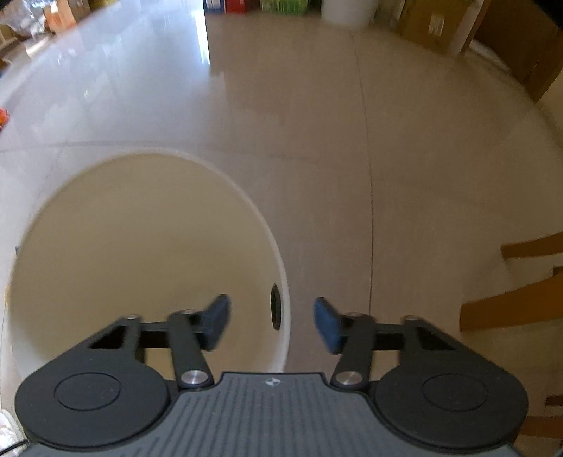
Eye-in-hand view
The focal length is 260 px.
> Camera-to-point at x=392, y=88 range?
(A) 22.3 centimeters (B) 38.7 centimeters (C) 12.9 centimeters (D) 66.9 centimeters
(D)
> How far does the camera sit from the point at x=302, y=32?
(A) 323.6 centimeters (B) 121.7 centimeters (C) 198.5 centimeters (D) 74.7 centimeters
(D)
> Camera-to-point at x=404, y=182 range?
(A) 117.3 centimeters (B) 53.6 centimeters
(B)
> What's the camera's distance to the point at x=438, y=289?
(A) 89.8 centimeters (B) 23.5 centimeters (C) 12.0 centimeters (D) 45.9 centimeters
(D)
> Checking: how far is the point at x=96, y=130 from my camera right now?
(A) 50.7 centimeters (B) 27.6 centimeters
(A)
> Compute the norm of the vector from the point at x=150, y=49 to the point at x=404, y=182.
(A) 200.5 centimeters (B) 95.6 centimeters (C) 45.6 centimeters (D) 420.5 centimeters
(B)
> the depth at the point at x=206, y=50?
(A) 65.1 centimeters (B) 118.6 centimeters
(A)
